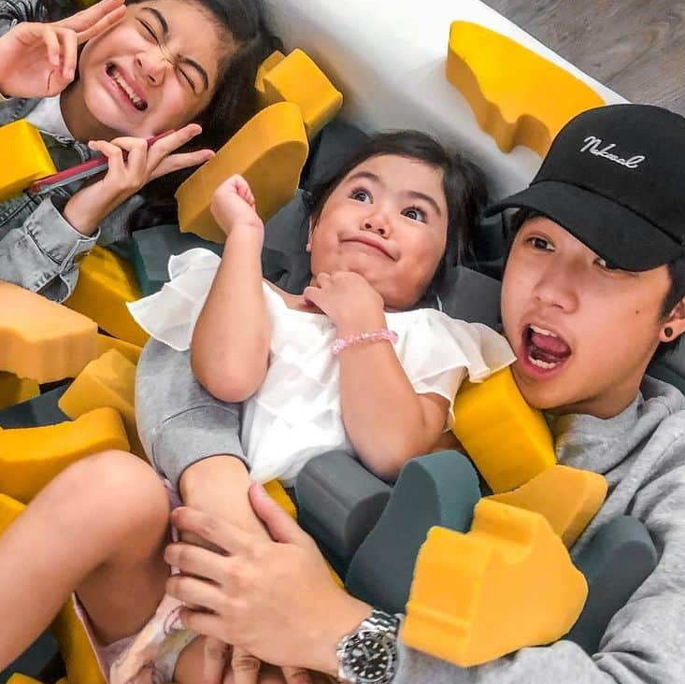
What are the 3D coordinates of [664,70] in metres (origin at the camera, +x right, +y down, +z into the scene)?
(0.52, -0.44, 1.73)

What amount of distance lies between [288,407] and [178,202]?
0.45m

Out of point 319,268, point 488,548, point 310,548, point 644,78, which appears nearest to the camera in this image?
point 488,548

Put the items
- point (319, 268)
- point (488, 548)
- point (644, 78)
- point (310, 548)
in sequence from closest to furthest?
point (488, 548) < point (310, 548) < point (319, 268) < point (644, 78)

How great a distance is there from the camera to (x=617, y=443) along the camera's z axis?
3.50ft

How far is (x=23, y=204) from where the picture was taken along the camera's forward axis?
4.33 ft

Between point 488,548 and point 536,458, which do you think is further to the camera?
point 536,458

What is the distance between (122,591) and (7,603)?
0.37 ft

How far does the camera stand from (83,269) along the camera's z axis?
136 centimetres

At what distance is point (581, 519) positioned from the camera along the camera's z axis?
0.94m

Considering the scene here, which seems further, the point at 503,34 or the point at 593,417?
the point at 503,34

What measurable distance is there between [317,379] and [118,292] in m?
0.38

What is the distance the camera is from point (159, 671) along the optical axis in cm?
100

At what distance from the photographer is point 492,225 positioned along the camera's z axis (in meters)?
1.32

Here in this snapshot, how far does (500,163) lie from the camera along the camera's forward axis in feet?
4.29

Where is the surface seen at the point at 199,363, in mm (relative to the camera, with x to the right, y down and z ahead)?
(-146, 21, 1066)

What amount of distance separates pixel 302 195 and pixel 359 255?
0.23 metres

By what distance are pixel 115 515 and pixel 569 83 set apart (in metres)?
0.74

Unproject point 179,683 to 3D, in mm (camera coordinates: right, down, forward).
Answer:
(-155, 325, 985)

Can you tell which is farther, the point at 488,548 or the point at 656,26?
the point at 656,26

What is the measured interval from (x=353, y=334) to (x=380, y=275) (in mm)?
113

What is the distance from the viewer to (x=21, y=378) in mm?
1311

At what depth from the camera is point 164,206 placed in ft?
4.72
